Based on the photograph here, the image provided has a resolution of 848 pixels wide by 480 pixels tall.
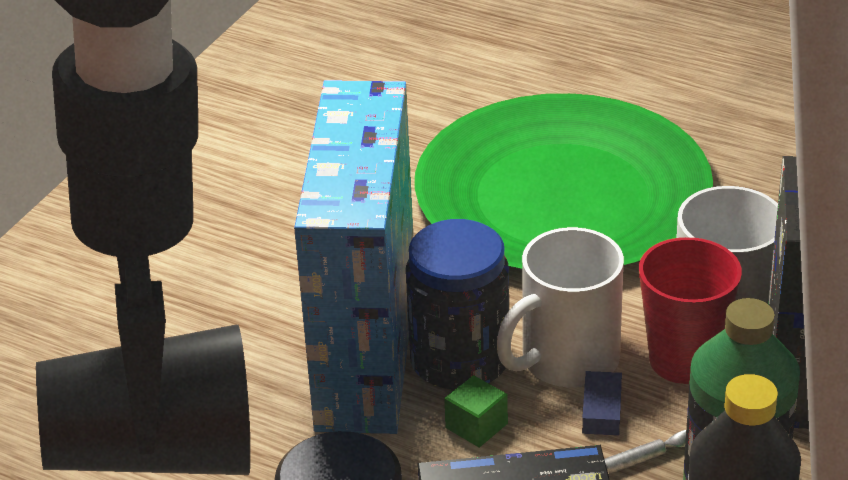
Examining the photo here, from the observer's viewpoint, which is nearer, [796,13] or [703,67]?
[796,13]

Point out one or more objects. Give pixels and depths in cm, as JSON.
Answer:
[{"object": "cup", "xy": [679, 317], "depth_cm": 136.8}, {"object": "cube", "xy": [476, 411], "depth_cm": 135.7}]

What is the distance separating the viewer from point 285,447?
1.38 m

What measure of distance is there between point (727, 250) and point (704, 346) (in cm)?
14.3

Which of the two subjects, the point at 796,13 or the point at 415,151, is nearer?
the point at 796,13

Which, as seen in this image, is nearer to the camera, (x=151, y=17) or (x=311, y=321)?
(x=151, y=17)

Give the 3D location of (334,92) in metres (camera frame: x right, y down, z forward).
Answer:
(-0.064, -0.105, 1.395)

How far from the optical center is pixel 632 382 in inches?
55.91

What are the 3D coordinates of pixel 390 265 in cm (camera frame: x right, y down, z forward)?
(-2.2, 1.7, 131.3)

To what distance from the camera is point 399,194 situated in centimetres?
136.9

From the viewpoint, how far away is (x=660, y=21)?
1795mm

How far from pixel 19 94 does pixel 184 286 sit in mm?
1776

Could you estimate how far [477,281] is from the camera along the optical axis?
1.36 metres

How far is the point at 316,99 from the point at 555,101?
0.21 m

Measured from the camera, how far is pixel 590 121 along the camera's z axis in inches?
65.15

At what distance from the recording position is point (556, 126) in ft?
5.43

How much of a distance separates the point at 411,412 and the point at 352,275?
0.15 metres

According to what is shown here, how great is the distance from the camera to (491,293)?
1366mm
